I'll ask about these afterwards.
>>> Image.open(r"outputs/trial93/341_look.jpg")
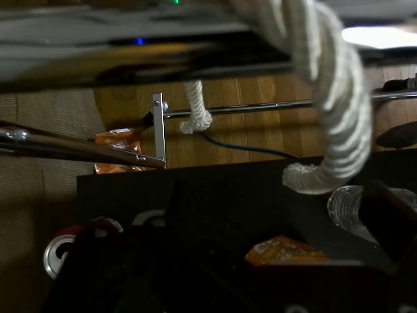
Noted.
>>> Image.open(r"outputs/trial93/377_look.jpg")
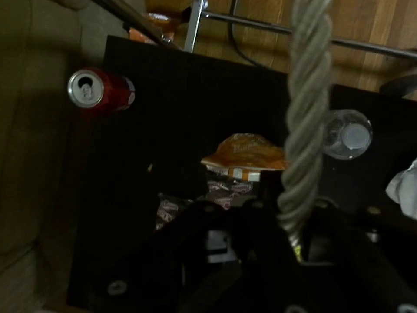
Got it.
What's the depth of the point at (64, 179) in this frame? 72.4 centimeters.
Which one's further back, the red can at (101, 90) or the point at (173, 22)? The point at (173, 22).
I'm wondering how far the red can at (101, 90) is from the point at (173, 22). 57.6 centimeters.
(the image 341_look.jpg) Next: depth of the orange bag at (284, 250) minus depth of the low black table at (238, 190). -7.1 centimeters.
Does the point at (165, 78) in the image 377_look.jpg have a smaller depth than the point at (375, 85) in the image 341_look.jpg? Yes.
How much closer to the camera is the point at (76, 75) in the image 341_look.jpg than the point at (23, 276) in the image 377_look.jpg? 59.9 centimeters.
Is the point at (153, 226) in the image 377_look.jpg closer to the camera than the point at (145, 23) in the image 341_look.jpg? No.
